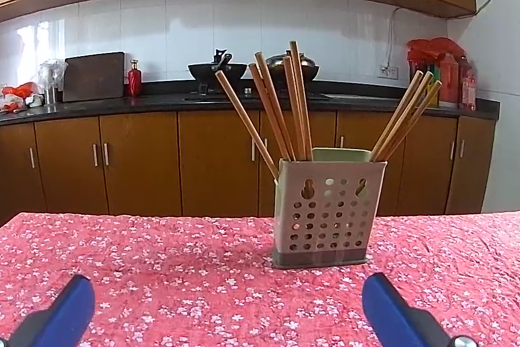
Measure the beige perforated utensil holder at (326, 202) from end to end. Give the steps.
Real size ~ 14.5 cm
Edge pixels: (326, 266), (332, 149)
Size in the image = sqrt((332 - 326)**2 + (266 - 149)**2) = 117 px
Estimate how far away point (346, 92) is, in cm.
189.6
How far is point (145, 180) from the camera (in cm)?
146.5
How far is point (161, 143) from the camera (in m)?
1.413
